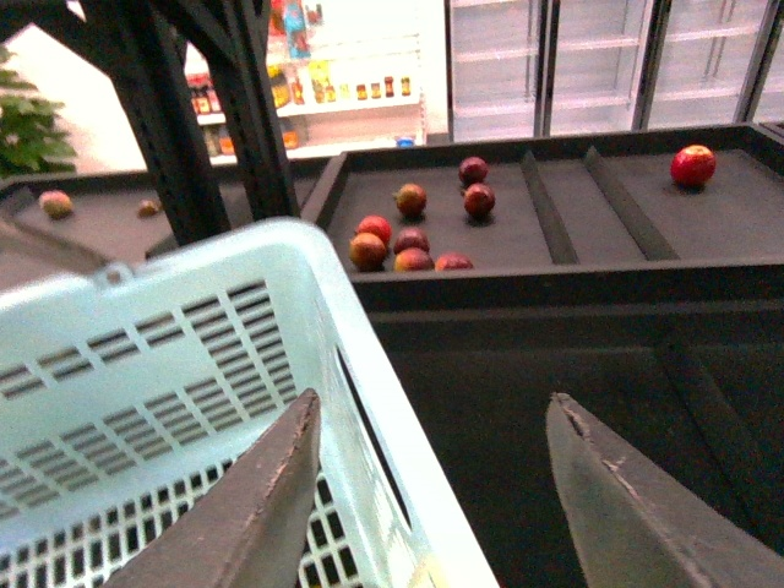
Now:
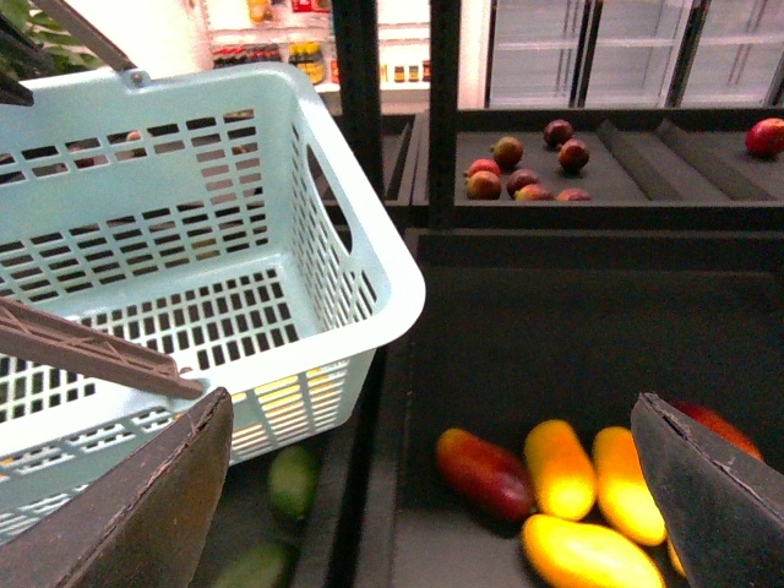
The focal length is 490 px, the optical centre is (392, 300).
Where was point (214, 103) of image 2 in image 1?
[214, 283]
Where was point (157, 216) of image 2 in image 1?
[165, 401]
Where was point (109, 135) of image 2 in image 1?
[90, 341]
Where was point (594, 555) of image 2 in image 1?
out of view
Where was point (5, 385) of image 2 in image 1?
out of view
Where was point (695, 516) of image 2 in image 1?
on the gripper
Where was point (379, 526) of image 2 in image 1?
out of view
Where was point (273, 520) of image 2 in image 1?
out of view
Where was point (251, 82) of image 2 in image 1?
[257, 253]
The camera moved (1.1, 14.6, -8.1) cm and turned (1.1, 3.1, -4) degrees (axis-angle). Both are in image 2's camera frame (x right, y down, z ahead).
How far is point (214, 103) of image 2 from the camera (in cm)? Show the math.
In image 1: (214, 283)
Lens distortion: small
With the camera's turn undone = (214, 283) rotated by (-1.1, -3.1, 4) degrees = (185, 279)
Shift in y = 279 - 103 = 176 px
Pixels from centre = 279 - 300 = -21 px
Depth = (focal length × move down - pixels from centre × move ahead) / shift = (490 × 14.6 - (-21) × (-8.1)) / 176 = (7154 - 170.1) / 176 = 6983.9 / 176 = 39.7 cm
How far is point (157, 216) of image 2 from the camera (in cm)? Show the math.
In image 1: (165, 401)
Lens distortion: small
With the camera's turn undone = (165, 401) rotated by (-1.1, -3.1, 4) degrees = (124, 396)
Shift in y = 396 - 216 = 180 px
Pixels from centre = 396 - 300 = 96 px
Depth = (focal length × move down - pixels from centre × move ahead) / shift = (490 × 14.6 - 96 × (-8.1)) / 180 = (7154 - (-777.6)) / 180 = 7931.6 / 180 = 44.1 cm
